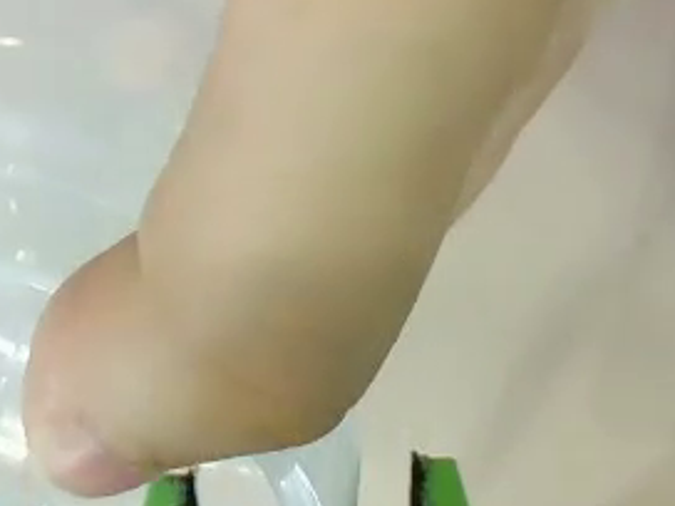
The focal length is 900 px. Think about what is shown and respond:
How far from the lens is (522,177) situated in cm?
37.0

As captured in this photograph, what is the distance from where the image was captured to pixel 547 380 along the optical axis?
17.78 inches

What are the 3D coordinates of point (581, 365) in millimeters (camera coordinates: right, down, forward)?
(124, 56, 444)

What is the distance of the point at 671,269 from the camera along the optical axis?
0.396 metres

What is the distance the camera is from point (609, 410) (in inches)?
18.34

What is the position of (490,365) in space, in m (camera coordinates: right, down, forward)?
(0.077, 0.056, 0.447)

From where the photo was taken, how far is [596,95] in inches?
13.41

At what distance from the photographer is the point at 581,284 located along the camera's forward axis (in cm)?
40.6

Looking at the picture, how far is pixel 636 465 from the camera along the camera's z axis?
49.6 centimetres

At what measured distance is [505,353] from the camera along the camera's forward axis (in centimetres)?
44.1

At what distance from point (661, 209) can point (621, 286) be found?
0.156ft

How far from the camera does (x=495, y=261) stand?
1.320ft

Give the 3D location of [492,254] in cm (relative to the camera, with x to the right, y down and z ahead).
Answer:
(6.9, 0.0, 39.9)
